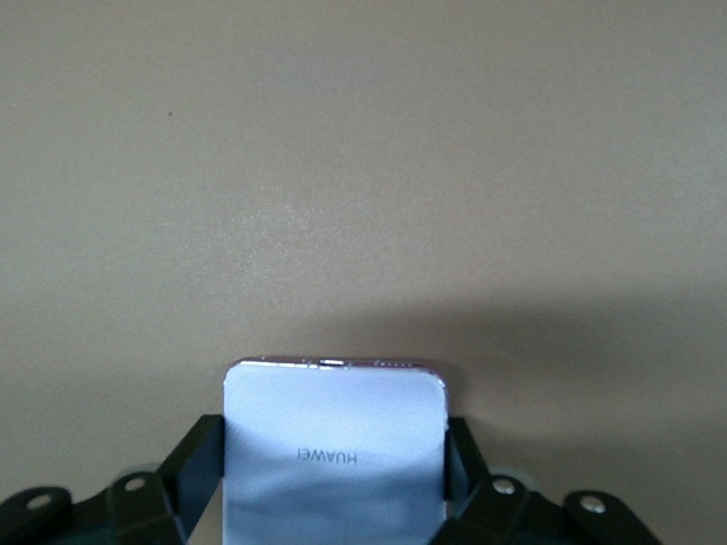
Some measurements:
Measured in 3D, the distance from the spot at pixel column 322, row 48 to the phone seen at column 332, row 453 is 14 cm.
Weighing the spot at pixel column 286, row 75 against the phone seen at column 332, row 453 for camera distance, the nearer is the phone seen at column 332, row 453.
The straight-line distance between the spot at pixel column 286, row 75 and the spot at pixel column 410, row 124 is 5 cm.
The distance from the camera to the spot at pixel column 322, row 48 minus the distance to the spot at pixel column 398, row 390 comes out to 2 cm.
The straight-line distance between the spot at pixel column 311, row 493 and the spot at pixel column 398, row 390 is 4 cm.
Judging by eye, the spot at pixel column 410, row 124 is 16 cm from the camera.
